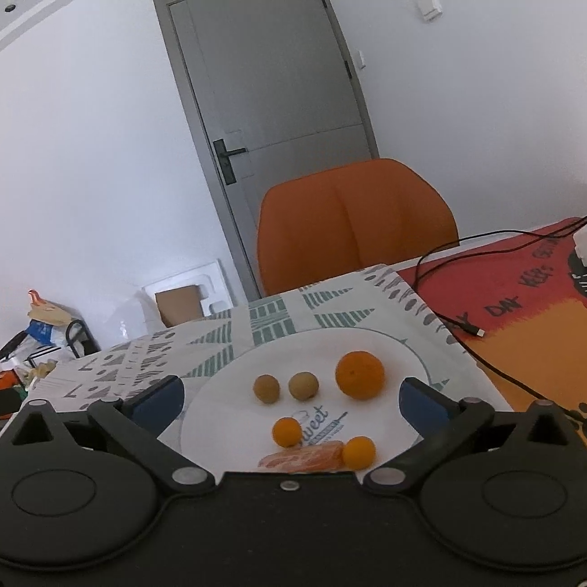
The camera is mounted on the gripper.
1. Would the small orange fruit at (359, 371) go between two walls 2 centimetres apart?
[A] No [B] Yes
[A] No
2. Would the small round brownish fruit at (303, 386) go between two walls 5 centimetres apart?
[A] Yes [B] No
[A] Yes
